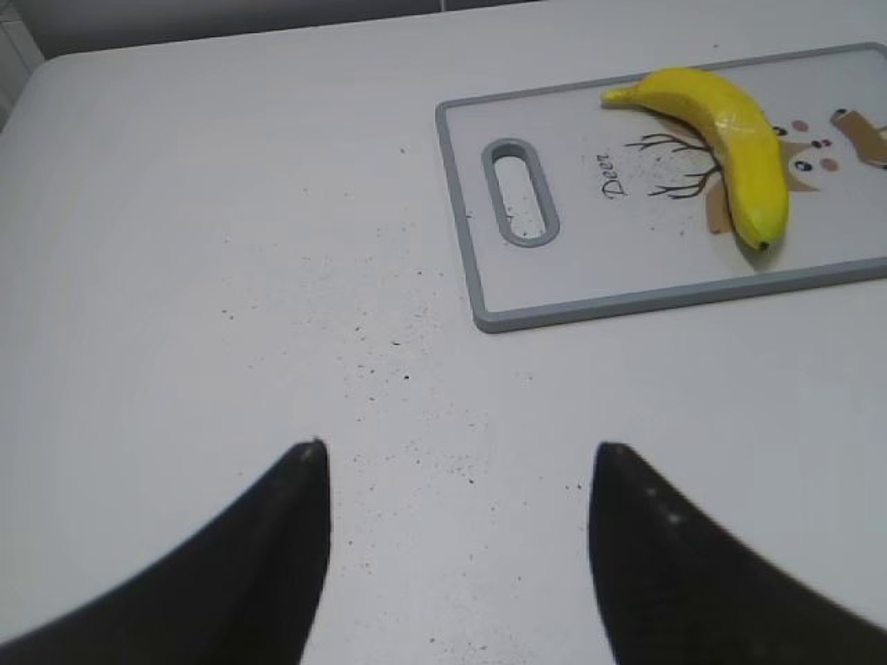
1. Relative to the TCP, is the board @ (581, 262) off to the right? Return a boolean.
True
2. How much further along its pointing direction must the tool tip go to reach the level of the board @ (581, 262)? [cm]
31.1
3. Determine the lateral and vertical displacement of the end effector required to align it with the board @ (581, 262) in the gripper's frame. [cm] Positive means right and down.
[8.0, 4.8]
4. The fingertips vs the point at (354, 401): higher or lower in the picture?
Lower
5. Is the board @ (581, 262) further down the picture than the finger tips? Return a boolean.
False
